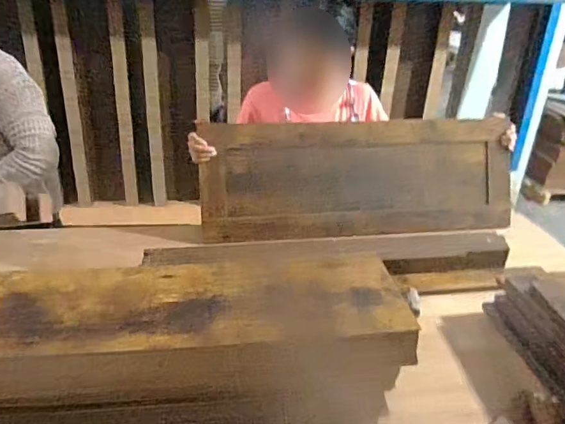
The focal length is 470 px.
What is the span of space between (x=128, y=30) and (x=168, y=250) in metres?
1.413

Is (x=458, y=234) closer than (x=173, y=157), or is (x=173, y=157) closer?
(x=458, y=234)

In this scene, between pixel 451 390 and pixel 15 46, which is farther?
pixel 15 46

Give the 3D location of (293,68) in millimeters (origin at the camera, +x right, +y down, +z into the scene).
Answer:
(48, -655, 2143)

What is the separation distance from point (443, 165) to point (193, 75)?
52.93 inches

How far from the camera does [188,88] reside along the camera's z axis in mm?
2238

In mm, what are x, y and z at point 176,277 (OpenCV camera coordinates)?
(-162, 100, 711)

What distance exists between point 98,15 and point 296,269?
70.61 inches

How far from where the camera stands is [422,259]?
43.14 inches

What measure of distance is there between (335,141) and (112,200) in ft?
5.071

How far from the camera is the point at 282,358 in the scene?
0.698m

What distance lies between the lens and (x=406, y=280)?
3.498ft

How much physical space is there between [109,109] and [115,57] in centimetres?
26.1

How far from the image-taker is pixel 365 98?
1.281m

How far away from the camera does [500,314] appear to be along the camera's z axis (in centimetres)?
94.6

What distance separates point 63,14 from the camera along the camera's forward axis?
6.468 ft

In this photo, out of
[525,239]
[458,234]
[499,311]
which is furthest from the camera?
[525,239]

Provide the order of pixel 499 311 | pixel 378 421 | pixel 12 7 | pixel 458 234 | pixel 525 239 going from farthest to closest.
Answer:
pixel 12 7 → pixel 525 239 → pixel 458 234 → pixel 499 311 → pixel 378 421

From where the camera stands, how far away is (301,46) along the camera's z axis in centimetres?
210.4

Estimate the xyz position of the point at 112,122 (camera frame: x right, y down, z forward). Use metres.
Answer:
(-0.842, -0.442, 2.292)

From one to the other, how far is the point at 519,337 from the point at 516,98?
1.948 meters

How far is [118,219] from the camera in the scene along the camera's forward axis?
193.9 cm

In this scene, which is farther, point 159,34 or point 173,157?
point 173,157
